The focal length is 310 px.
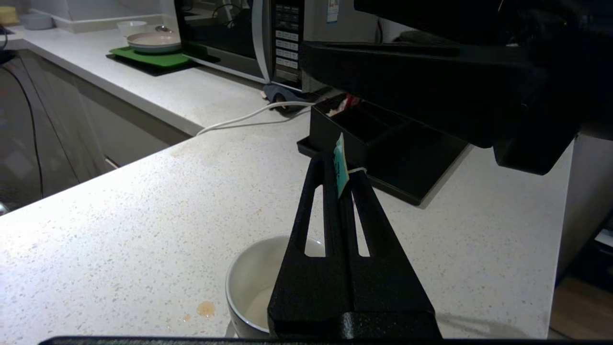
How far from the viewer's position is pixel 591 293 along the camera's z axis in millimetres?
1267

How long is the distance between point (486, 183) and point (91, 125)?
1.328 metres

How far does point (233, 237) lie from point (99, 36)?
130.5 cm

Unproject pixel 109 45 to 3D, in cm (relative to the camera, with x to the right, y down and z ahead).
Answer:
(-73.3, -49.2, 114.2)

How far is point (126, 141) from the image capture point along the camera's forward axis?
40.47 inches

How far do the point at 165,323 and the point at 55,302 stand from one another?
0.391 feet

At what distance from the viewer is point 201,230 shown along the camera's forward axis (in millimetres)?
404

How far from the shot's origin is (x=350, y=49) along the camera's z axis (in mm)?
114

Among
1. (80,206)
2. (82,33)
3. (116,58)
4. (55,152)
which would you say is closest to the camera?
(80,206)

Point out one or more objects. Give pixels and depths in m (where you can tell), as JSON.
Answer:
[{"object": "black organizer box", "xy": [397, 158], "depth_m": 0.553}, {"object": "teal tag", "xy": [339, 166]}]

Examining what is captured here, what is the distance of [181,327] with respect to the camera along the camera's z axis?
0.982ft

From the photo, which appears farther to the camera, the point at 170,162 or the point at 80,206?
the point at 170,162

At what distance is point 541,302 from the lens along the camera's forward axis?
336mm

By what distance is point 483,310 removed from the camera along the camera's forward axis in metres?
0.327

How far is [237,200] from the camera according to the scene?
1.491 ft

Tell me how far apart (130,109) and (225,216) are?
0.649m

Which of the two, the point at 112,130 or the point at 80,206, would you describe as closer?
the point at 80,206

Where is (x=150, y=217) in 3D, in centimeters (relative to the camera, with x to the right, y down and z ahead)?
(-21.1, 5.2, 41.7)
